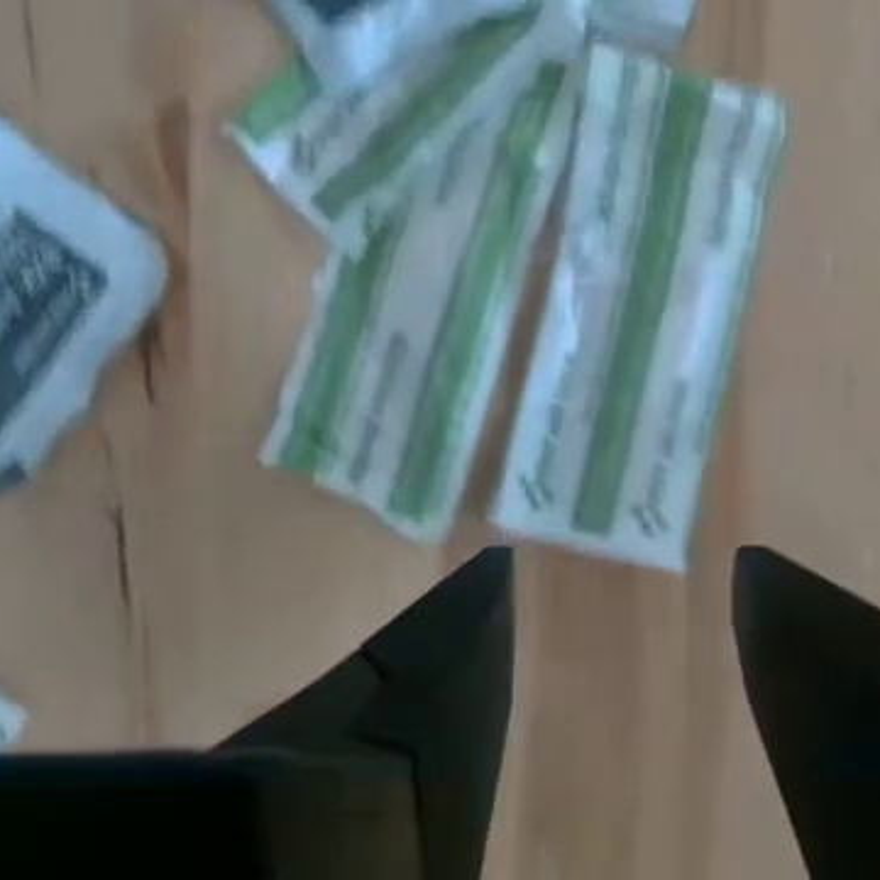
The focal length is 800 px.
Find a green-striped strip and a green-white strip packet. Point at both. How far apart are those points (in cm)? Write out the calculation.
Green-striped strip: pixel (683, 121), depth: about 13.4 cm
Green-white strip packet: pixel (385, 399), depth: about 13.7 cm
Difference in the image plane: about 6.9 cm
Depth difference = 13.7 - 13.4 = 0.3 cm
Straight-line distance = sqrt(difference in the image plane^2 + depth difference^2) = sqrt(6.9^2 + 0.3^2) = 6.9 cm
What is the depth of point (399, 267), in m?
0.13
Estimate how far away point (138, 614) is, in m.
0.14
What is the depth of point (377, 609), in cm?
14.2
